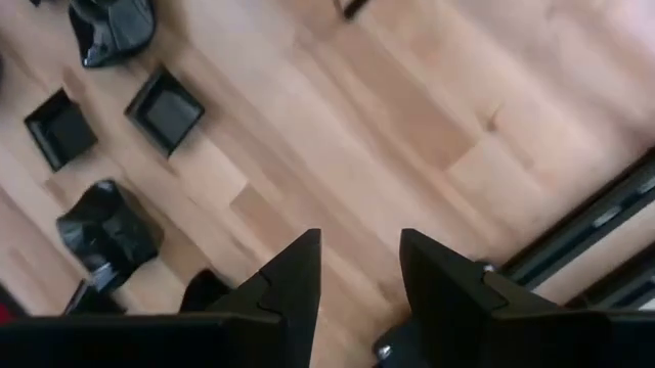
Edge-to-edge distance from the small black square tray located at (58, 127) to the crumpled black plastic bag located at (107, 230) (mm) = 43
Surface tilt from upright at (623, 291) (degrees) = 82
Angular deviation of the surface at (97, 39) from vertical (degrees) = 88
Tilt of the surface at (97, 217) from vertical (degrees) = 78
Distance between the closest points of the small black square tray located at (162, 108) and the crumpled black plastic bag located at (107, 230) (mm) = 53
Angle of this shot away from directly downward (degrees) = 14
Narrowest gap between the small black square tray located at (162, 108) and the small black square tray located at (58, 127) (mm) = 53
